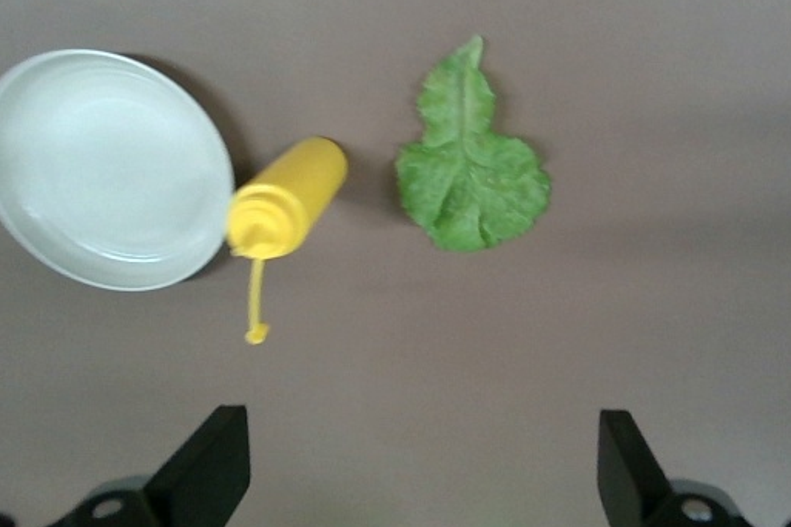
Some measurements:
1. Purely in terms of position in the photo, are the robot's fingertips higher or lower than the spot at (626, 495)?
higher
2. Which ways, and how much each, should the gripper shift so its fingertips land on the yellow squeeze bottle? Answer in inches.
left 3.8in; up 1.7in; forward 7.7in
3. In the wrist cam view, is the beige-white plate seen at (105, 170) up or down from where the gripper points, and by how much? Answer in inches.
up 2.0in
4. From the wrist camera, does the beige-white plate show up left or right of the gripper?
left
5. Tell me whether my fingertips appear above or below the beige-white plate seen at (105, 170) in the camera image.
below
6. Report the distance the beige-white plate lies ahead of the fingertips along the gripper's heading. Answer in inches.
13.2in
